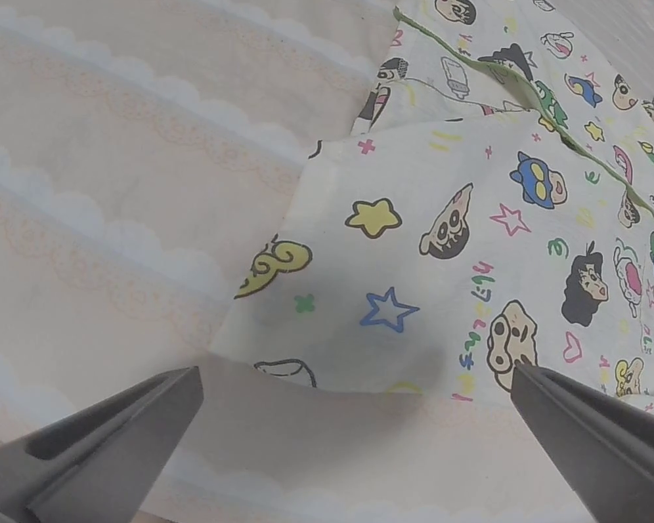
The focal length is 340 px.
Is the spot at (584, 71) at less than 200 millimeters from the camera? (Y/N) N.
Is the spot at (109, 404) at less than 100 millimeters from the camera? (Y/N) Y.
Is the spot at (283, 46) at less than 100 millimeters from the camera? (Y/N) N.
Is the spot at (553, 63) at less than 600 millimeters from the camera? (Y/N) Y.
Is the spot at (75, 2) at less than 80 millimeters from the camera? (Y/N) N.
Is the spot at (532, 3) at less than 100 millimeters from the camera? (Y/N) N.
